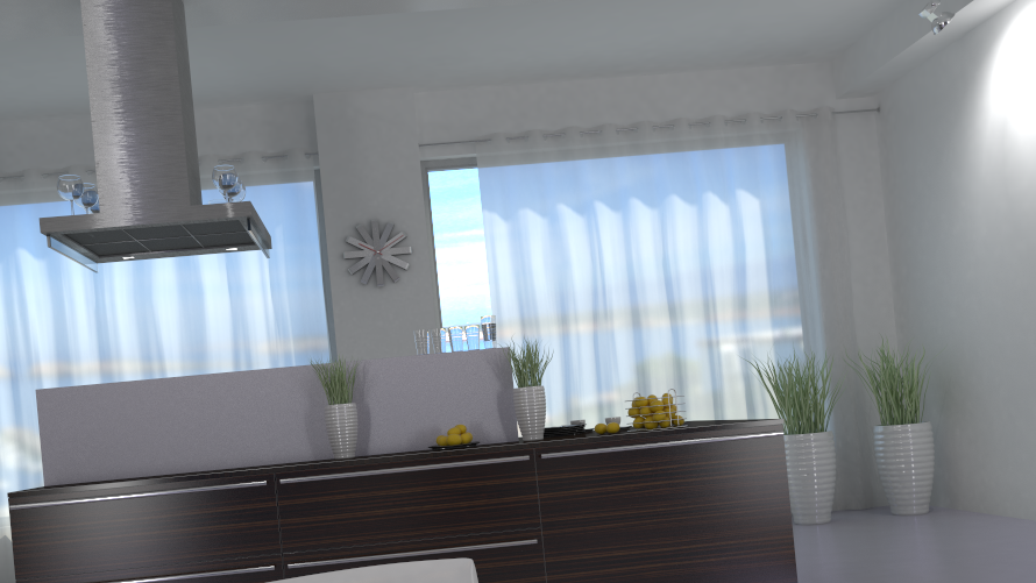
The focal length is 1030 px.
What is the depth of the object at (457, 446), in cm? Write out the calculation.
Edge pixels: (433, 444), (478, 444)
Real span ≈ 20.5 cm
Span in pixels = 478 − 433 = 45 px
Distance = focal length × real span ÷ span in pixels = 1030 × 20.5 ÷ 45 = 469.2 cm
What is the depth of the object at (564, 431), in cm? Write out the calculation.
Edge pixels: (544, 431), (585, 430)
Real span ≈ 20.5 cm
Span in pixels = √((585 − 544)² + (431 − 430)²) = 41 px
Distance = focal length × real span ÷ span in pixels = 1030 × 20.5 ÷ 41 = 515.0 cm
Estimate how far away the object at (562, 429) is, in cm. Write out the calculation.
Edge pixels: (544, 430), (585, 429)
Real span ≈ 20.5 cm
Span in pixels = √((585 − 544)² + (430 − 429)²) = 41 px
Distance = focal length × real span ÷ span in pixels = 1030 × 20.5 ÷ 41 = 515.0 cm
